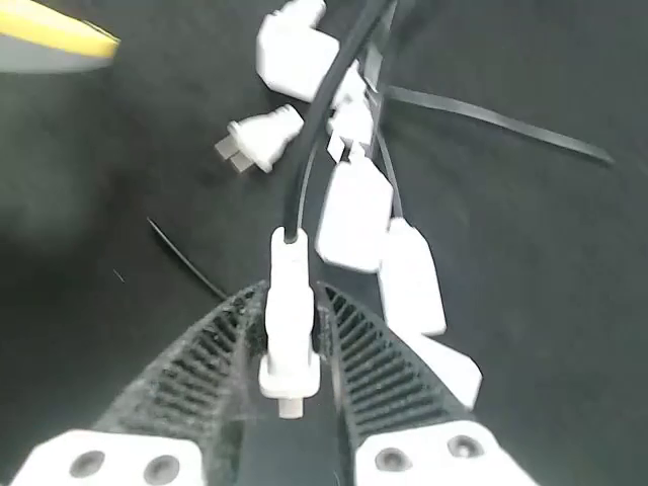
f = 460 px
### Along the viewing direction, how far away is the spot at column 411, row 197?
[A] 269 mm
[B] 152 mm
[A]

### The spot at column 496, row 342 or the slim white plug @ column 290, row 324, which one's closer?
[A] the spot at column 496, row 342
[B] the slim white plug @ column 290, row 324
[B]

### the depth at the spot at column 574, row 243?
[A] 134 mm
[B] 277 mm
[B]

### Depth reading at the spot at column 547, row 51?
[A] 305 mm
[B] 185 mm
[A]

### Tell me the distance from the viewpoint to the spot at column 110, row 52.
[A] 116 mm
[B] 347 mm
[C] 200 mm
[C]

